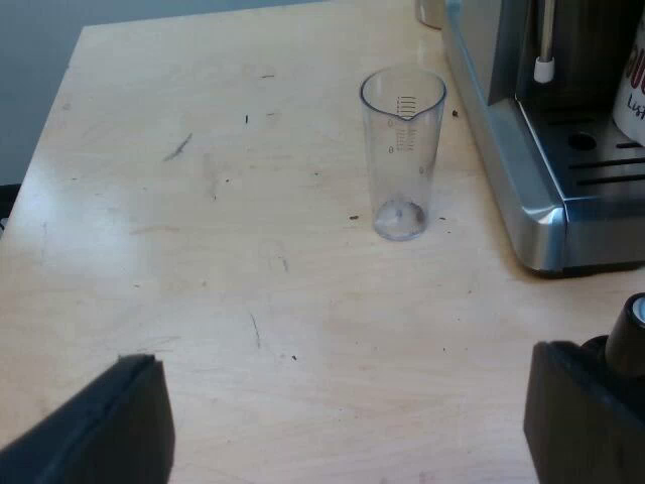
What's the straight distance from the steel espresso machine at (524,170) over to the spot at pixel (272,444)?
It comes to 0.233 m.
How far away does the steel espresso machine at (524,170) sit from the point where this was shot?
Estimated at 0.400 m.
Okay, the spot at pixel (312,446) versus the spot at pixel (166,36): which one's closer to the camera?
The spot at pixel (312,446) is closest.
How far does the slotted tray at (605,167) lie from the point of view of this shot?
Close to 0.389 m.
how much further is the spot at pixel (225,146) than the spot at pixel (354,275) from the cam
It's 0.105 m farther away.
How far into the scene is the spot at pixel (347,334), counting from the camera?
Looks like 0.387 m.
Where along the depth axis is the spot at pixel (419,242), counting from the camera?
I'd estimate 0.434 m.
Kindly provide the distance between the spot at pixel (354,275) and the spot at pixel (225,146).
The distance is about 0.184 m.
